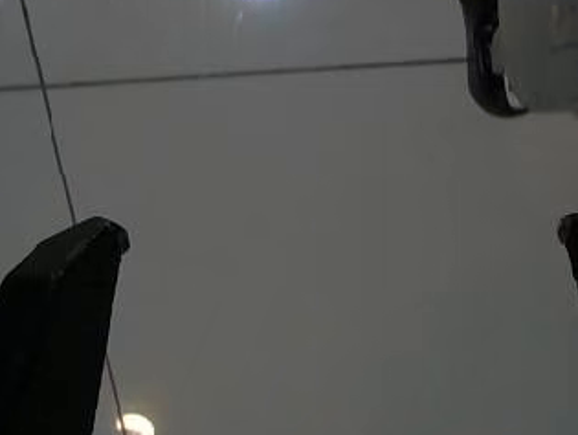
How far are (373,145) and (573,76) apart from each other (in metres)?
0.413

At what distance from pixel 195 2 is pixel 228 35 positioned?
0.124 ft

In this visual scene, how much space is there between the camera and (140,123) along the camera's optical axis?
0.641 meters

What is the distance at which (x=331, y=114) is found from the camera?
627 mm

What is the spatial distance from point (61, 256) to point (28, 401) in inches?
0.83

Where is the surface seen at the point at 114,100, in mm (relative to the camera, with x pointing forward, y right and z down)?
(633, -151, -103)

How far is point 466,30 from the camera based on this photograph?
1.784ft

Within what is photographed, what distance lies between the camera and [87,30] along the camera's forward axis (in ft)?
1.985

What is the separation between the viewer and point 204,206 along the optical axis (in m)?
0.680

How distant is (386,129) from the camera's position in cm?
62.8

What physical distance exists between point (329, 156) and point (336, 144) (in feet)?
0.046

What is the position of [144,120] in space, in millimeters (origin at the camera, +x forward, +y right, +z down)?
(640, -127, -87)

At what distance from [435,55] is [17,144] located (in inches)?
14.78

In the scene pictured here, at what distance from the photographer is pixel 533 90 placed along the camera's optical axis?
10.54 inches

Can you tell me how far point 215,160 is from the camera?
656mm

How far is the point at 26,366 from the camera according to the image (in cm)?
7.7

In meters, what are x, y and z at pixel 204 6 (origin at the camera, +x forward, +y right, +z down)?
(0.589, -0.069, -0.173)
